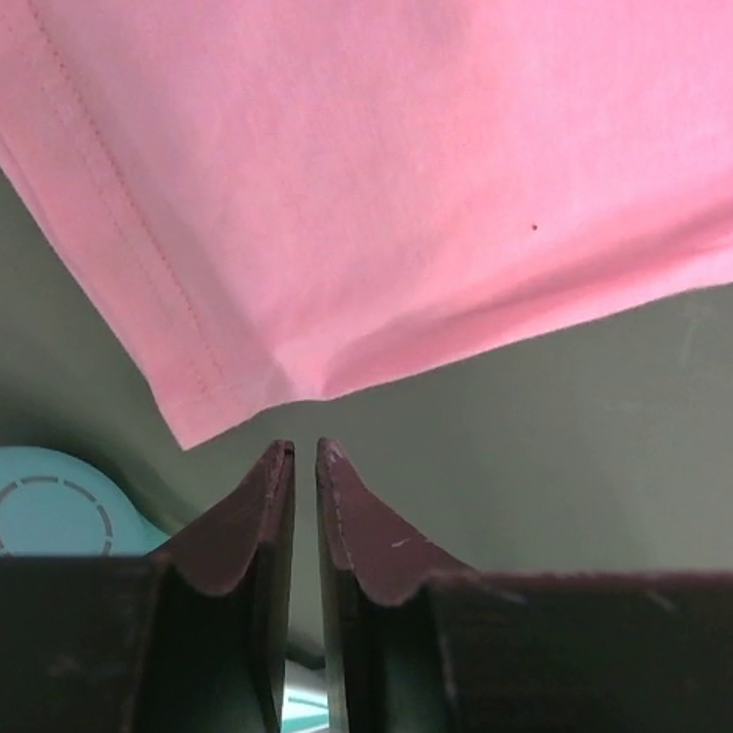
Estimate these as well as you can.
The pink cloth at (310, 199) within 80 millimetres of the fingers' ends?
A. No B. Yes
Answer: B
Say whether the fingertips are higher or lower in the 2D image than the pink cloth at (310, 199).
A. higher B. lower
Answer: B
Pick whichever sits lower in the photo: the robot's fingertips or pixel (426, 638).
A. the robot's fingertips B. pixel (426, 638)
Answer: B
